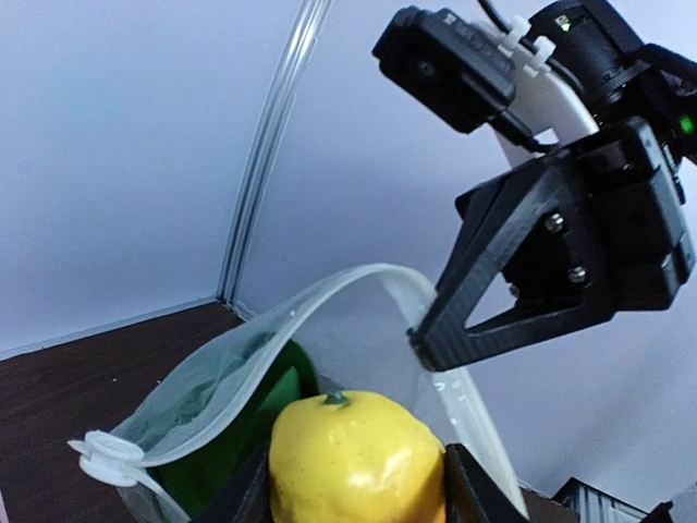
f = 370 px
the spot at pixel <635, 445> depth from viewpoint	40.0 cm
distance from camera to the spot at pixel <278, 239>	63.1 cm
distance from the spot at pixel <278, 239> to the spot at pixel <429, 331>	55.3 cm
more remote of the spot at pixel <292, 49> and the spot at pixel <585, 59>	the spot at pixel <292, 49>
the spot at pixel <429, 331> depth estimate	10.8 cm
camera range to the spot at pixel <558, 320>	11.6 cm
